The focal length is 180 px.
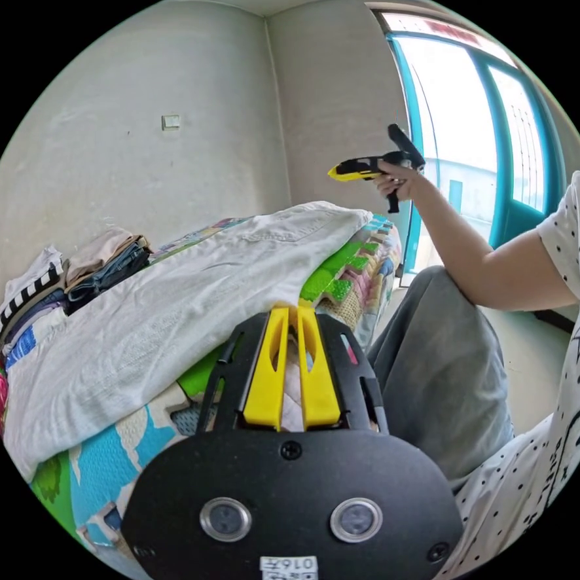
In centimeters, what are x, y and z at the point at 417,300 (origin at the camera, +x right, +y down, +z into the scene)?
(24.9, 1.7, 30.8)

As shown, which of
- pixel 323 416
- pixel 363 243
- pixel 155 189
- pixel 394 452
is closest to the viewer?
pixel 394 452

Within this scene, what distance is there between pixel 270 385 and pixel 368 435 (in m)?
0.042

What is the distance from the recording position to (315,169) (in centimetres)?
180.6

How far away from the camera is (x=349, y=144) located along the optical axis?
1479 mm

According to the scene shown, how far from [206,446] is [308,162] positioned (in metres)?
2.309

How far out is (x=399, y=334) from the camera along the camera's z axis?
1.013ft

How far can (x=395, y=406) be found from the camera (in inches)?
9.78

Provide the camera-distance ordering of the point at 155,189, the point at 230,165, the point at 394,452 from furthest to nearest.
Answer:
the point at 230,165, the point at 155,189, the point at 394,452

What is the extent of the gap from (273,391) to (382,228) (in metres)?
0.601

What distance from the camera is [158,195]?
39.07 inches

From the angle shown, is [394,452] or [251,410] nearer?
[394,452]

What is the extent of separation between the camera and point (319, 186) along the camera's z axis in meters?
1.891

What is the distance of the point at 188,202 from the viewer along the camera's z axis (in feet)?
3.921

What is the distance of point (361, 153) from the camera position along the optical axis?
1.478 meters

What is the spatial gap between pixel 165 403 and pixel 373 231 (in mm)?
586

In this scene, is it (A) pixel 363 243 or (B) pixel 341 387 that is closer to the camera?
(B) pixel 341 387

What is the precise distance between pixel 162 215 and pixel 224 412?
144.3cm

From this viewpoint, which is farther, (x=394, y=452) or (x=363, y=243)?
(x=363, y=243)

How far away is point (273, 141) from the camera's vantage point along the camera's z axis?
166.3 cm

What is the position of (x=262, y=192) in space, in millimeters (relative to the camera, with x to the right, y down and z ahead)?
(-291, -1004, 1756)

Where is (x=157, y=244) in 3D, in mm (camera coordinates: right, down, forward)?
(-929, -334, 1087)

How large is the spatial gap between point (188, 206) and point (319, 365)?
5.000 ft
